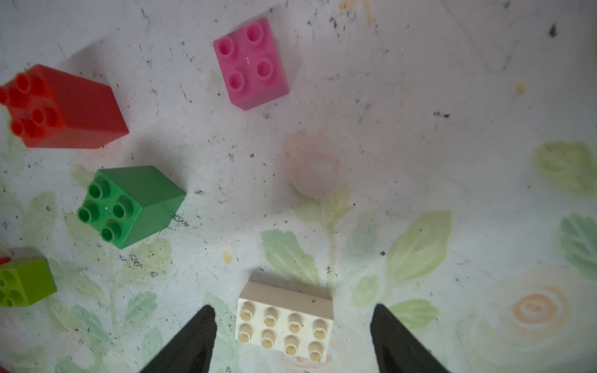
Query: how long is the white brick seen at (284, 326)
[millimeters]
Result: 62
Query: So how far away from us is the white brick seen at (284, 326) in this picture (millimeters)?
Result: 140
